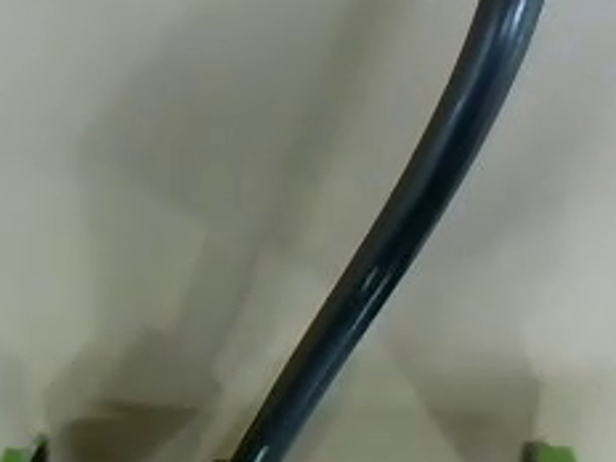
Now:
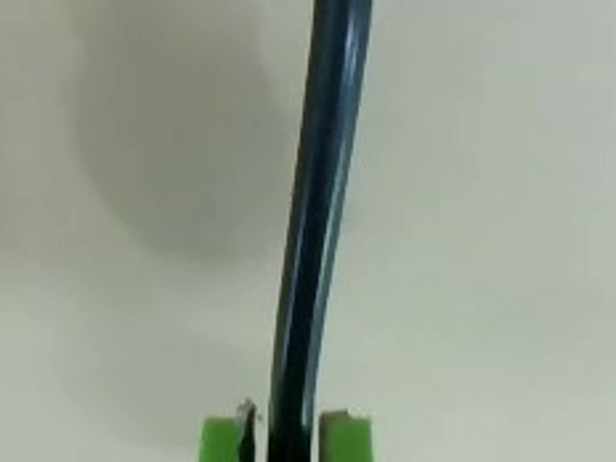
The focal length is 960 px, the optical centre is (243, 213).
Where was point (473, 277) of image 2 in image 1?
out of view
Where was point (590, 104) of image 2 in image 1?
out of view
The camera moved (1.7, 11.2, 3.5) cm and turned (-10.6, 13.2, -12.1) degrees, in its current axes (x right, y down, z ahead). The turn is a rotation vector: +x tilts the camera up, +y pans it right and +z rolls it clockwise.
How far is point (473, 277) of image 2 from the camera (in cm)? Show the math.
Same point in image 1: out of view, so can't triangulate
Estimated depth ≈ 20.6 cm
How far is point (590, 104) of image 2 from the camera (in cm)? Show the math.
Same point in image 1: out of view, so can't triangulate
Estimated depth ≈ 18.3 cm
